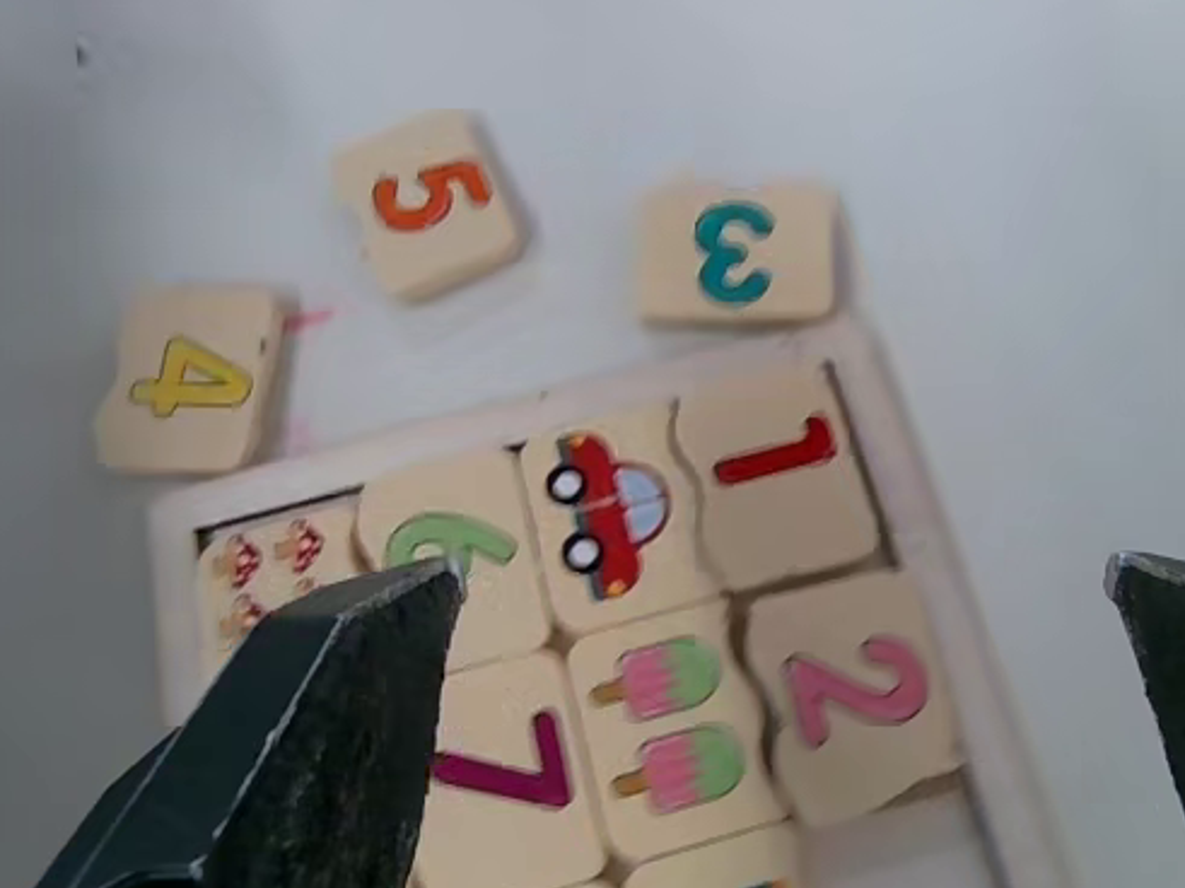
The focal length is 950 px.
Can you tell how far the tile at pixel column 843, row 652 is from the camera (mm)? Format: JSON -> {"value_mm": 146}
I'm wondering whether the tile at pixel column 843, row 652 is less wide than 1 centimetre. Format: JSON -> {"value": false}
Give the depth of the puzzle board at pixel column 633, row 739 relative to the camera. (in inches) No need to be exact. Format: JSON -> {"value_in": 6}
